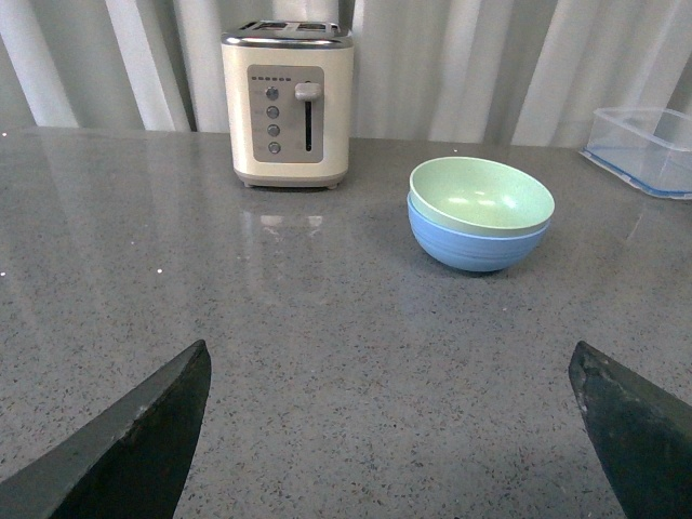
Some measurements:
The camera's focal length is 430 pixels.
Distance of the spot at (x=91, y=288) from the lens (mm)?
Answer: 374 mm
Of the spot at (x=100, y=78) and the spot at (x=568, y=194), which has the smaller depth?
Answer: the spot at (x=568, y=194)
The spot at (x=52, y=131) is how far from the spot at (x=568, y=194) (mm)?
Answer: 869 mm
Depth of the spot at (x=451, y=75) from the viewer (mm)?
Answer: 714 mm
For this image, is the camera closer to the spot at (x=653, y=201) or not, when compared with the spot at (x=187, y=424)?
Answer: no
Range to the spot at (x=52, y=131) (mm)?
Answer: 771 mm
